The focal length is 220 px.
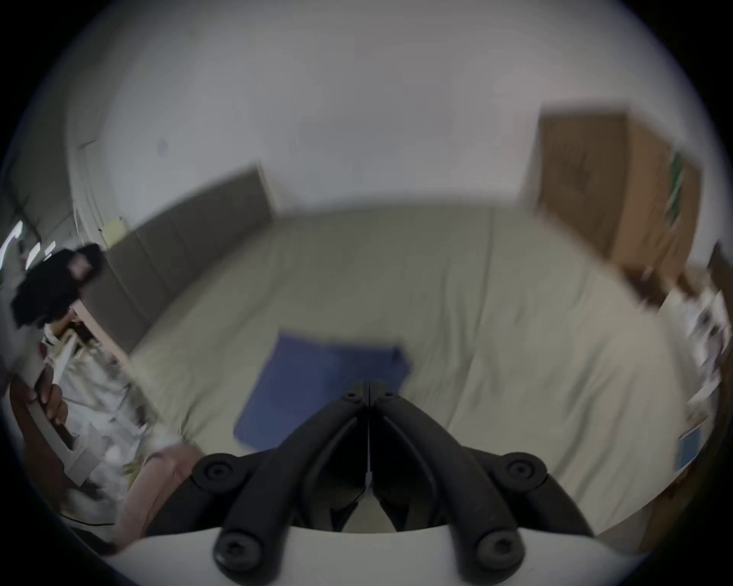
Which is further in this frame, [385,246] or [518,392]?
[385,246]

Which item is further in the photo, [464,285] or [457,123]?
[457,123]

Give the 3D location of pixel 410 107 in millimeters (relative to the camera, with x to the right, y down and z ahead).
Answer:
(196, -813, 707)

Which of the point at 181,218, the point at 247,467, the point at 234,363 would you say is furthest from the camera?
the point at 181,218

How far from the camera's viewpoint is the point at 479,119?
2.121 feet

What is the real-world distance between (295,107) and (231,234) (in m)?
0.741

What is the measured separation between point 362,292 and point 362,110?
0.917 meters

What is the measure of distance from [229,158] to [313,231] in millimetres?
1105

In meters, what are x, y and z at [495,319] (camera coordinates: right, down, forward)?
(0.204, 0.041, 0.303)

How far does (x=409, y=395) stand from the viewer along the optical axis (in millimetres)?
252

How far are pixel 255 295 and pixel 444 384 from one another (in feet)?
1.544

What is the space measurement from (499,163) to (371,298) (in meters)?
0.913

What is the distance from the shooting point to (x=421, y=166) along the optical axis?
891 mm

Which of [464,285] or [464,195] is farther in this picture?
[464,195]

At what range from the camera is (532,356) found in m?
0.240

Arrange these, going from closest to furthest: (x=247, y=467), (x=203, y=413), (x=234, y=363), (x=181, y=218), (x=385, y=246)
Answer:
(x=247, y=467), (x=203, y=413), (x=234, y=363), (x=385, y=246), (x=181, y=218)

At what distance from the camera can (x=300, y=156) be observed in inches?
39.93

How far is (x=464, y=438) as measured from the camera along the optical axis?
19.6 centimetres

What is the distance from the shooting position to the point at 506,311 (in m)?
0.309

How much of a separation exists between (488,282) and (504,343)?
13.8 centimetres

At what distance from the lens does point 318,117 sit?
0.836 meters

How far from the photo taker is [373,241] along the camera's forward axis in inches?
22.42

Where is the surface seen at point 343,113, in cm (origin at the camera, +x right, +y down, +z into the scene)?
(-10.7, -85.8, 80.1)
